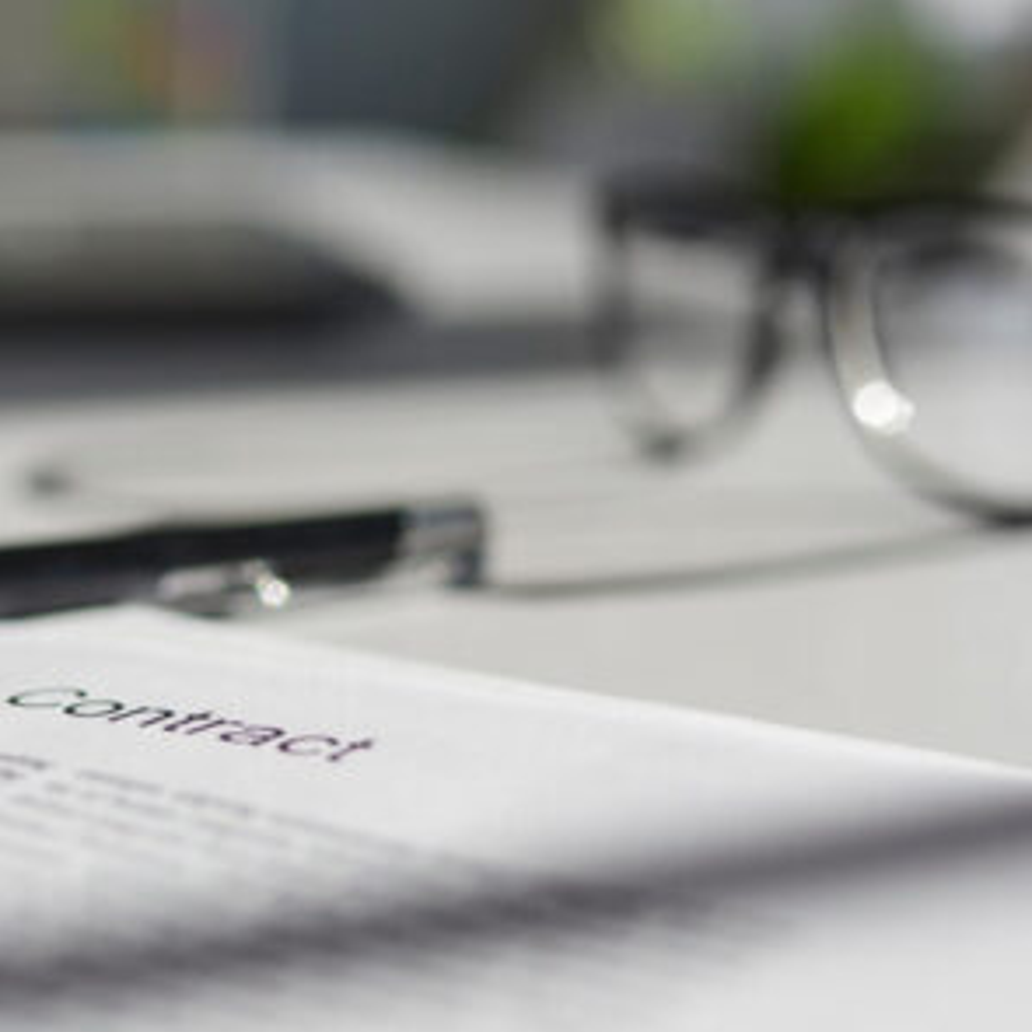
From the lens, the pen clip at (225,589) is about 402mm away.
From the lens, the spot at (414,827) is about 311mm away.
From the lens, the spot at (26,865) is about 305mm away.
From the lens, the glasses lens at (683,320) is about 582mm away.
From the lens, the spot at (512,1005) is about 276mm away.
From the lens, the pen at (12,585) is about 384mm away.
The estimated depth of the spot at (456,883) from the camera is 298mm.
